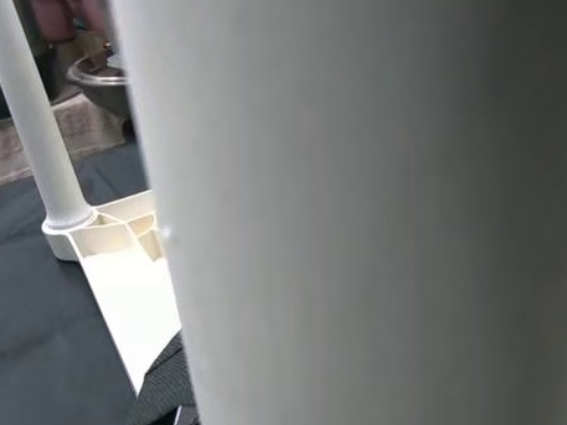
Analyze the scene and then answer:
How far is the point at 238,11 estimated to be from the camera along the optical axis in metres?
0.043

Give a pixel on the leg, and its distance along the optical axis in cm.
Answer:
[400, 182], 4.5 cm

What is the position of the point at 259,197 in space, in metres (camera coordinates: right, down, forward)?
(-0.002, -0.001, 0.049)

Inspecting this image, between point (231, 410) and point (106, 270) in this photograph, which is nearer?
point (231, 410)

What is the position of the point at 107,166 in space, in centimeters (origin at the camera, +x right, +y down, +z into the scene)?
(-23.4, -6.2, 67.5)

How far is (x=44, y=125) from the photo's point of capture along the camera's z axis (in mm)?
448

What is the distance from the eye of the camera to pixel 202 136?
0.049 metres

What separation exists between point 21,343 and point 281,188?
0.440 metres

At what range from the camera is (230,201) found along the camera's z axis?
5.0 cm

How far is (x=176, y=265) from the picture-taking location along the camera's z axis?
60 mm

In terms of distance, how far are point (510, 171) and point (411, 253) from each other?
12 mm

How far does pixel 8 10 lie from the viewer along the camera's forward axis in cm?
40.0

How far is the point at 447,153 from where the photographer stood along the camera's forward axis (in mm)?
44

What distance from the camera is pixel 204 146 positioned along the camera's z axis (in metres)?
0.049

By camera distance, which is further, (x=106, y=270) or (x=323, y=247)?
(x=106, y=270)

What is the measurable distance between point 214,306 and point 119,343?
0.336m

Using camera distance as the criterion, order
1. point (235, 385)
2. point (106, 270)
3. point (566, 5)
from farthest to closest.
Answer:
point (106, 270), point (235, 385), point (566, 5)
